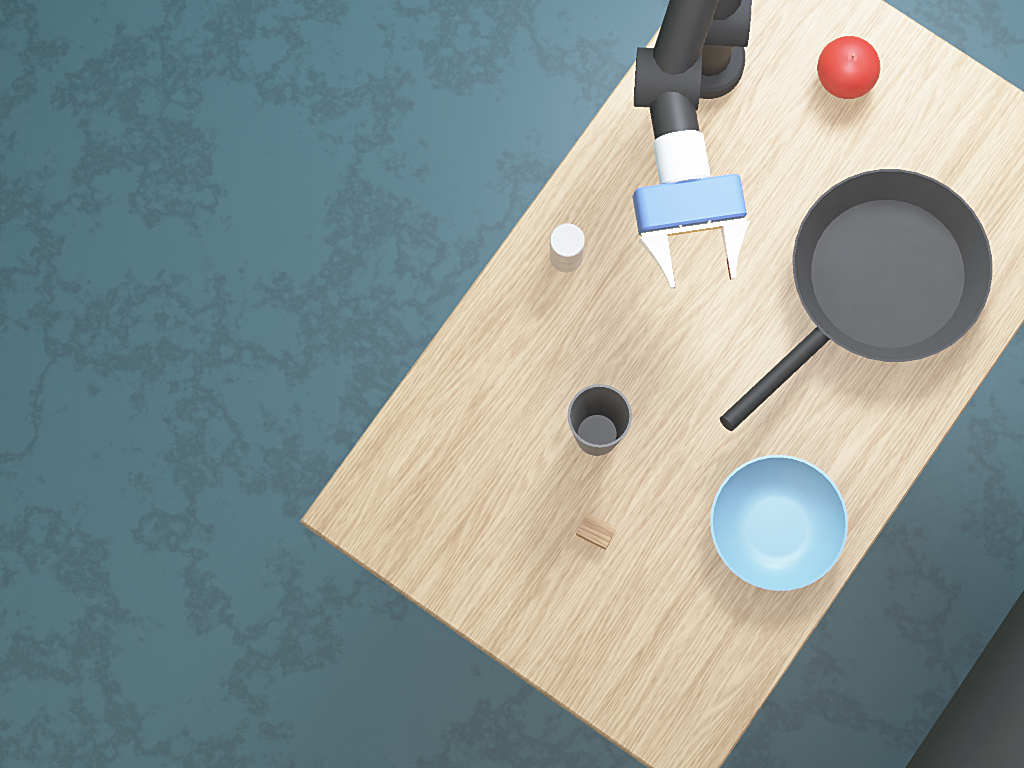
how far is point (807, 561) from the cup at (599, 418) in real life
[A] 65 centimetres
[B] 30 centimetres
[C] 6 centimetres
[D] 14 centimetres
B
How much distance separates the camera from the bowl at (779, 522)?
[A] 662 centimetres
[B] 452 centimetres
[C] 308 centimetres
C
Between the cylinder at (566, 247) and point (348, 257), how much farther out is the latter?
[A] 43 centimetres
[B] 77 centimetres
B
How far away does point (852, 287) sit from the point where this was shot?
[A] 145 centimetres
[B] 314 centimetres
B
